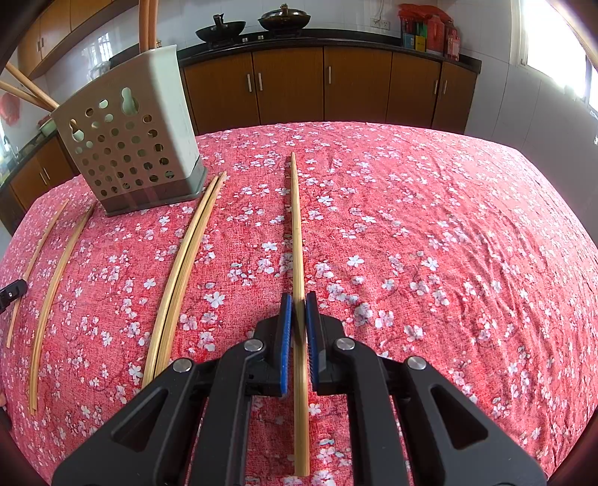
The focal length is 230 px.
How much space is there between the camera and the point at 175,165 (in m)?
0.169

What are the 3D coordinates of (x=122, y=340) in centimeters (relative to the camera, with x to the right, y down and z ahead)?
(-11.7, 6.5, 10.9)

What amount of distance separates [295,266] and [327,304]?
0.030 meters

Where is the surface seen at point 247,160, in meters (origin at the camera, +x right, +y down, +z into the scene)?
(-0.055, -0.088, 0.234)

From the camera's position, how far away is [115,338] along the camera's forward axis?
110 millimetres

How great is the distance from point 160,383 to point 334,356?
58 mm

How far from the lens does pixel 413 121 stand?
4.112 feet

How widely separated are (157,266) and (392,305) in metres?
0.164

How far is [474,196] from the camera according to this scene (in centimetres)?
19.3

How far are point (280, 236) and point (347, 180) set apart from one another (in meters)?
0.089

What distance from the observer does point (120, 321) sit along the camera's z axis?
118 millimetres

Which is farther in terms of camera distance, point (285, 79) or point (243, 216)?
point (285, 79)

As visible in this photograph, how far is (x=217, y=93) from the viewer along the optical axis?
3.279 ft

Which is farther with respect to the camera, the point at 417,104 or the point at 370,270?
the point at 417,104

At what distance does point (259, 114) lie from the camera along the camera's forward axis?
1149 mm

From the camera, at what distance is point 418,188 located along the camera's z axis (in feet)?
0.651

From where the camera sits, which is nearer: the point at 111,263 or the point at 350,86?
the point at 111,263

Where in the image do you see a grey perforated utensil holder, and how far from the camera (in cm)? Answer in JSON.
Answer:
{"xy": [130, 149], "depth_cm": 14.5}
